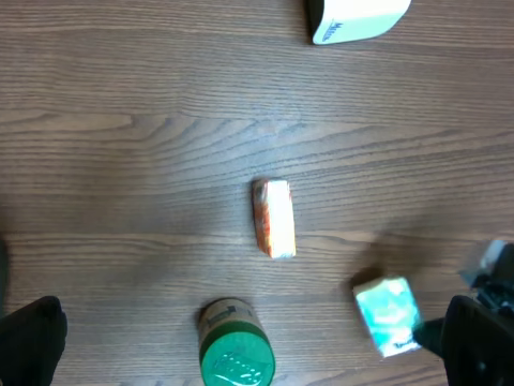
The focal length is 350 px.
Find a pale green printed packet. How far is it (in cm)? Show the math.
Pixel: (384, 296)
Endpoints: (378, 279), (403, 352)
Size in pixels = sqrt((403 - 378)^2 + (352 - 279)^2) = 77 px
Actual size: about 7.7 cm
Distance from the camera = focal length * actual size / size in pixels = 350 * 7.7 / 77 = 35.0 cm
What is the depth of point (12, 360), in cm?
7.4
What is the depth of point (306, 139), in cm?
38.3
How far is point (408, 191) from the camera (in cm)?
40.0
